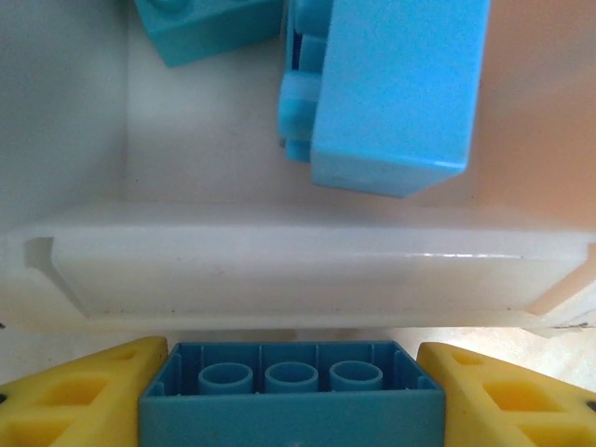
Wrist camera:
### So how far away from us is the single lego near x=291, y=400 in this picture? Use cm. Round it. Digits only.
7

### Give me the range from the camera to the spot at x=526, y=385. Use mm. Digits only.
70

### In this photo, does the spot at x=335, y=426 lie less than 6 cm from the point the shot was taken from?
no

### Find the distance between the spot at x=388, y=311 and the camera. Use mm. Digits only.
70

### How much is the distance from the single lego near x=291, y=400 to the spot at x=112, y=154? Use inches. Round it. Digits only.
3

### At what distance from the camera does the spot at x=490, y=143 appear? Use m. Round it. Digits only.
0.10

